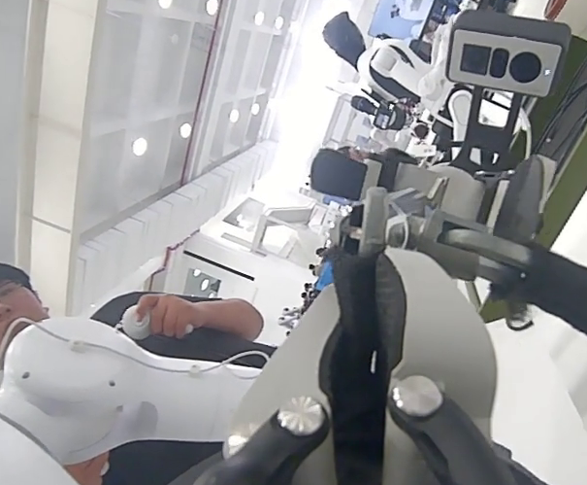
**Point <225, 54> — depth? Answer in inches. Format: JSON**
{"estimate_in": 259.9}

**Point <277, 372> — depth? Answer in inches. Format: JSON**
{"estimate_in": 3.9}

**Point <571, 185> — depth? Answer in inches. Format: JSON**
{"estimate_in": 25.3}

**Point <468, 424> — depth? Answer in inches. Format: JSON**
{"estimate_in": 3.0}

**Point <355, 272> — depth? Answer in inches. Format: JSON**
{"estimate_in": 4.8}

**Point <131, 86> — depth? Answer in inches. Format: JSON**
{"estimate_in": 215.3}

